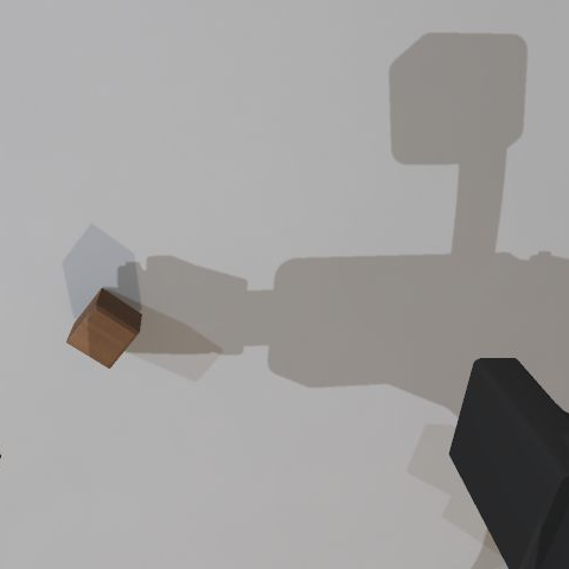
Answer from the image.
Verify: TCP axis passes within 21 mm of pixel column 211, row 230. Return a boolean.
True
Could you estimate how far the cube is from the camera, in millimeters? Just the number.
166
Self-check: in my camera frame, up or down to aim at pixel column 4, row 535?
down
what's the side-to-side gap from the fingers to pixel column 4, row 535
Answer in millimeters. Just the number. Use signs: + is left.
95
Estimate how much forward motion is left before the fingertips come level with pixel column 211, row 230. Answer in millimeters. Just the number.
85
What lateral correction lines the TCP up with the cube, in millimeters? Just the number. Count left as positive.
40
